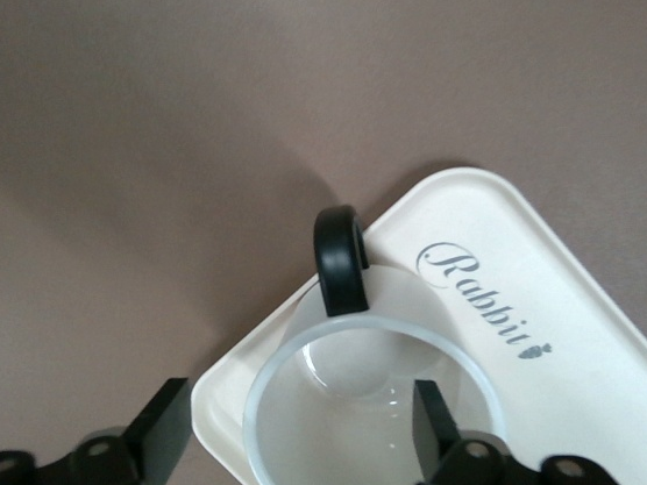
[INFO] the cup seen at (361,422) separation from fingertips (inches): 3.6
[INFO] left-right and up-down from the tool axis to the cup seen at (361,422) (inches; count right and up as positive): (1.1, -1.7)
